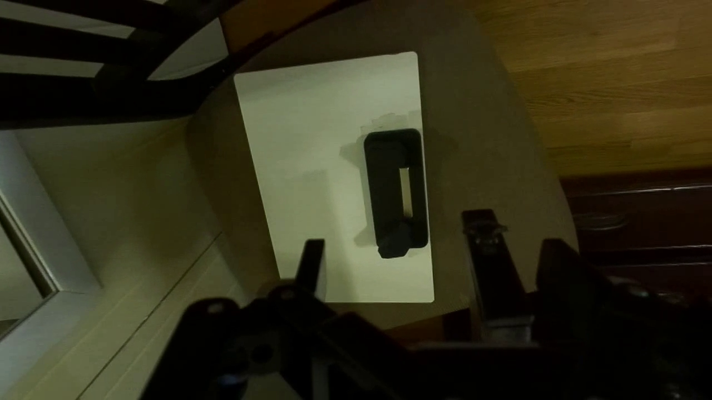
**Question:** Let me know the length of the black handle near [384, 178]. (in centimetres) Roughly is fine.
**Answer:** Around 13 cm

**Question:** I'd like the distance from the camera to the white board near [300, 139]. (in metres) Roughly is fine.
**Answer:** Around 0.45 m

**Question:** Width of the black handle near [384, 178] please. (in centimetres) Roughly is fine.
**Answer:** Around 6 cm

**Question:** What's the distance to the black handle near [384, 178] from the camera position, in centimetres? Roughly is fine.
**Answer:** Around 44 cm

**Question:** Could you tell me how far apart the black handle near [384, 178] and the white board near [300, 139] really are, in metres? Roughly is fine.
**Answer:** Around 0.10 m

